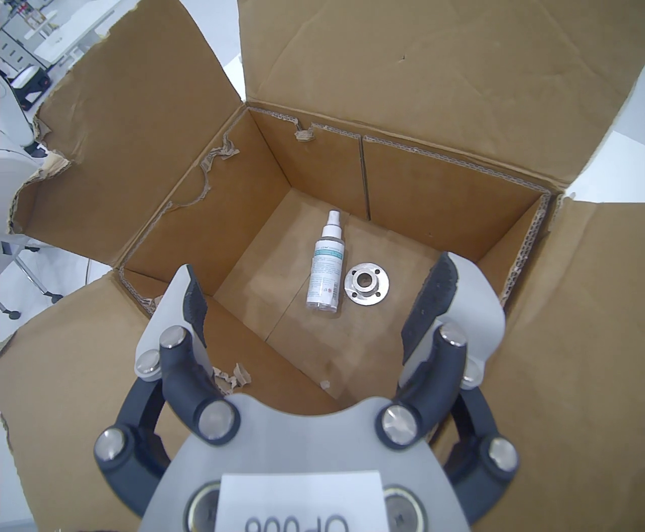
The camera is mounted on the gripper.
Is the small white spray bottle at (327, 267) narrow enough to fit between the fingers when they open to 7 cm? yep
Using the wrist camera's axes, express the position of the round metal flange at (366, 283) relative to the small white spray bottle at (327, 267) as left/right, up/down and forward/back distances. Answer in centimetres. right by 5.2 cm, then down by 2.2 cm, then forward by 1.3 cm
